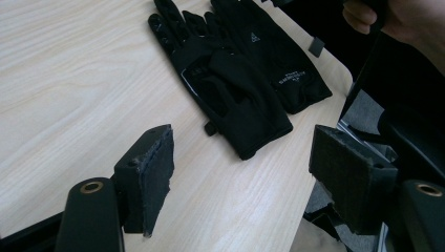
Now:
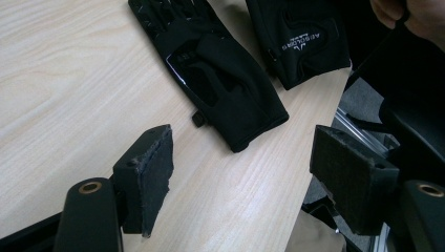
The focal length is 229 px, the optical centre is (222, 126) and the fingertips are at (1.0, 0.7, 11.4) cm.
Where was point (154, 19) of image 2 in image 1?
[171, 36]
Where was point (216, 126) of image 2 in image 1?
[226, 135]
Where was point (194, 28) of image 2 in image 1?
[207, 45]
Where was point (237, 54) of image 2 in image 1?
[245, 68]
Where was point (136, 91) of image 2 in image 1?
[155, 102]
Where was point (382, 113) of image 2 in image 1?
[380, 125]
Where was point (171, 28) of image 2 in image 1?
[186, 45]
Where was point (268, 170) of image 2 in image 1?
[273, 177]
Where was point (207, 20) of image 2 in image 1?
[218, 38]
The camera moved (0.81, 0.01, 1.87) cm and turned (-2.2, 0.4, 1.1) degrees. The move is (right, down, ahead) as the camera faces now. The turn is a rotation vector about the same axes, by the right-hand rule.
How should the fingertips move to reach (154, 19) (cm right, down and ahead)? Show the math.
Same point in image 1: (171, 36)
Lens distortion: small
With the camera's turn undone = (171, 36) rotated by (2.2, -0.4, -1.1) degrees = (167, 27)
Shift in x = 167 - 154 = 13 px
Pixels from centre = 167 - 222 = -55 px
Depth = (focal length * move right - pixels from centre * move ahead) / shift = (229 * 0.81 - (-55) * 1.87) / 13 = (185.49 - (-102.85)) / 13 = 288.34 / 13 = 22.2 cm
Right of the camera = (x - centre x) * depth / focal length = (154 - 222) * 22.2 / 229 = -6.6 cm
Down from the camera = (y - centre y) * depth / focal length = (19 - 126) * 22.2 / 229 = -10.4 cm
Offset = (right, down, depth) - fingertips = (-6.6, -10.4, 22.2) - (1.0, 0.7, 11.4) = (-7.6, -11.1, 10.8) cm
Would the fingertips close on that exact spot? no
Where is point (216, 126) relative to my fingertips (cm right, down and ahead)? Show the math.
Same point in image 1: (226, 135)
Lens distortion: small
With the camera's turn undone = (226, 135) rotated by (2.2, -0.4, -1.1) degrees = (224, 126)
Shift in x = 224 - 216 = 8 px, too small to triangulate
Depth by eye: about 21.0 cm
Right of the camera = (x - centre x) * depth / focal length = (216 - 222) * 21.0 / 229 = -0.6 cm
Down from the camera = (y - centre y) * depth / focal length = (126 - 126) * 21.0 / 229 = 0.0 cm
Offset = (right, down, depth) - fingertips = (-0.6, 0.0, 21.0) - (1.0, 0.7, 11.4) = (-1.6, -0.7, 9.6) cm
Would the fingertips close on that exact spot? no
